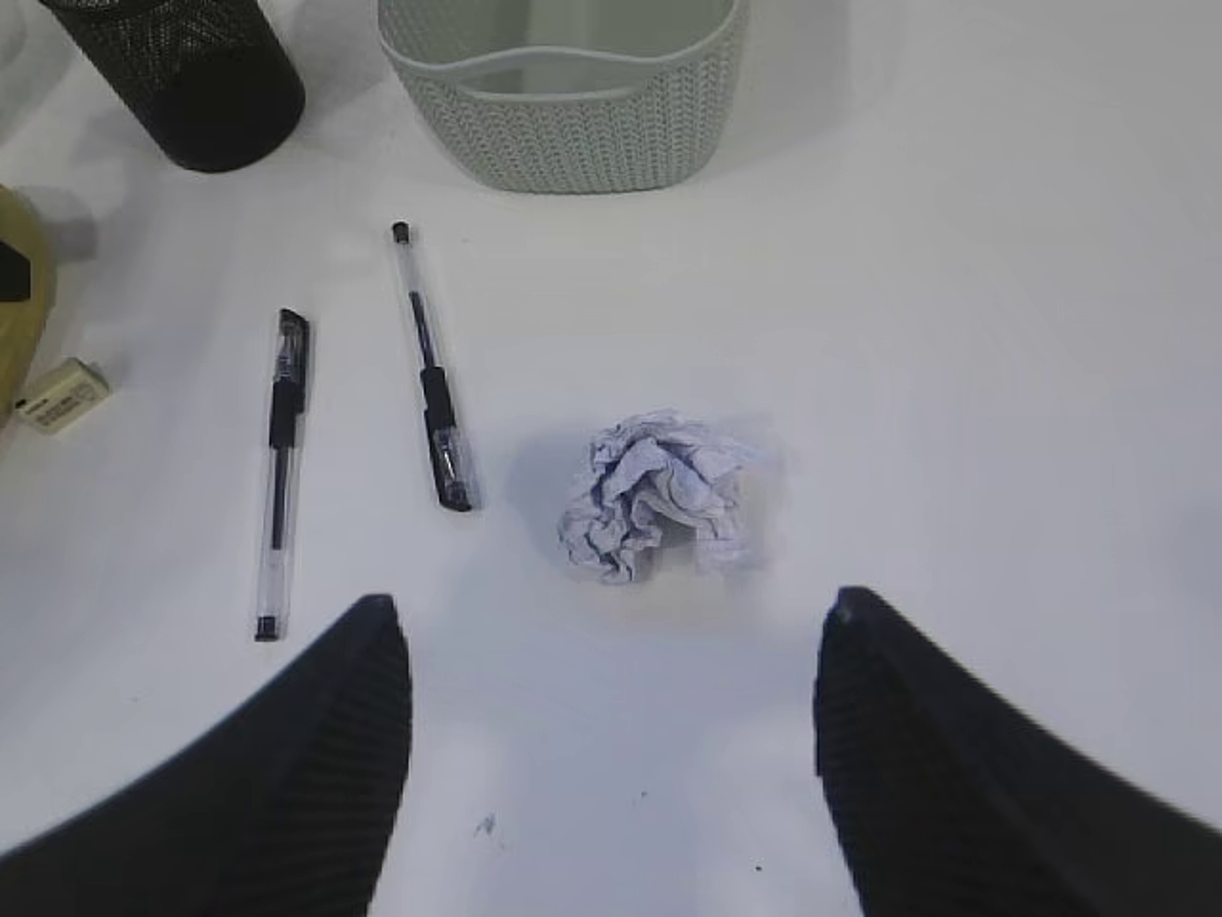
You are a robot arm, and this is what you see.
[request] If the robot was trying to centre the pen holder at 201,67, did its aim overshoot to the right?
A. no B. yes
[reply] B. yes
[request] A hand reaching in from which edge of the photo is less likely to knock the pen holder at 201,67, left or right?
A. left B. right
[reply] B. right
